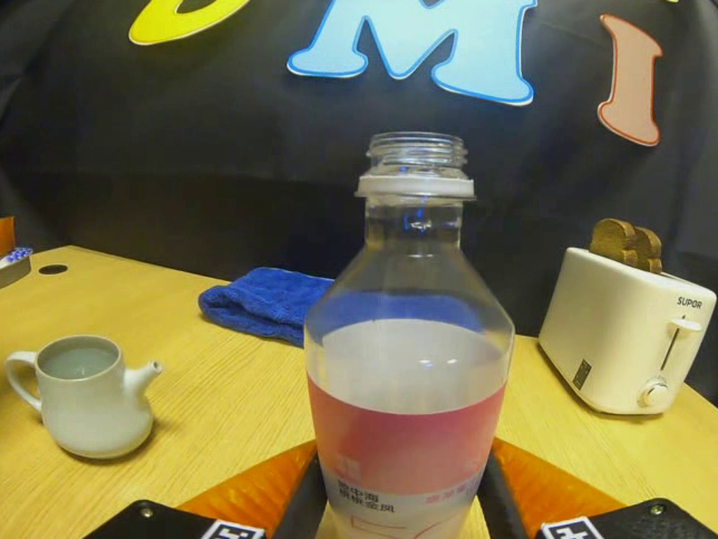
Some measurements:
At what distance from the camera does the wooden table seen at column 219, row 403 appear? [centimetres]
24.2 cm
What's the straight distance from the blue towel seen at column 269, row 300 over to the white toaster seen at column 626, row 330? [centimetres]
37.4 cm
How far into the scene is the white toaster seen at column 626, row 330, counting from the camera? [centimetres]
25.2 cm
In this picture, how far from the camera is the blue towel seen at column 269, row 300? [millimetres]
394 mm
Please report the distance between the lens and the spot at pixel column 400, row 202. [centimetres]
8.2 cm
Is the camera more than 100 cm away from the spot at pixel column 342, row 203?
nope
